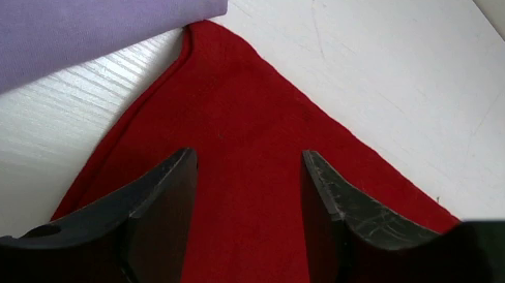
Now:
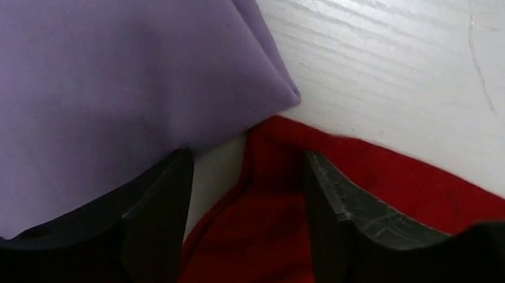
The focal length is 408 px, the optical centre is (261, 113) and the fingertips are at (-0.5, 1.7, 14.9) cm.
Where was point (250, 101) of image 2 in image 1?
out of view
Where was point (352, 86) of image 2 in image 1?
[249, 20]
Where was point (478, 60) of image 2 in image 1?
[316, 23]
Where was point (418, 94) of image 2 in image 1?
[284, 36]
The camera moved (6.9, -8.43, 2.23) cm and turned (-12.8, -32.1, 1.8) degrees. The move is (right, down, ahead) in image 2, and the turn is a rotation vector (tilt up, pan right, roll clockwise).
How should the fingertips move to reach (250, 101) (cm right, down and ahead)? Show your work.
Same point in image 1: out of view, so can't triangulate
Depth by eye ≈ 13.1 cm
Right of the camera = (x - centre x) · depth / focal length = (250 - 261) · 13.1 / 408 = -0.4 cm
Down from the camera = (y - centre y) · depth / focal length = (101 - 113) · 13.1 / 408 = -0.4 cm
From the fingertips = (right, down, depth) - fingertips = (-0.4, -0.4, 13.1) - (-0.5, 1.7, 14.9) = (0.1, -2.1, -1.8) cm
Between the fingers? no
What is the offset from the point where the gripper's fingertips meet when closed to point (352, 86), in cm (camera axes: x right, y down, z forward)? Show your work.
Same point in image 1: (249, 20)
Lens distortion: small
With the camera's turn undone = (249, 20) rotated by (12.8, 32.1, -1.8) degrees = (507, -114)
Parallax in y = -114 - 86 = -200 px
Pixels from centre = -114 - 113 = -227 px
Depth = (focal length · move down - pixels from centre · move ahead) / parallax = (408 · (-8.43) - (-227) · 2.23) / (-200) = (-3439.44 - (-506.21)) / (-200) = -2933.23 / (-200) = 14.7 cm
Right of the camera = (x - centre x) · depth / focal length = (352 - 261) · 14.7 / 408 = 3.3 cm
Down from the camera = (y - centre y) · depth / focal length = (86 - 113) · 14.7 / 408 = -1.0 cm
From the fingertips = (right, down, depth) - fingertips = (3.3, -1.0, 14.7) - (-0.5, 1.7, 14.9) = (3.8, -2.7, -0.2) cm
Between the fingers? no
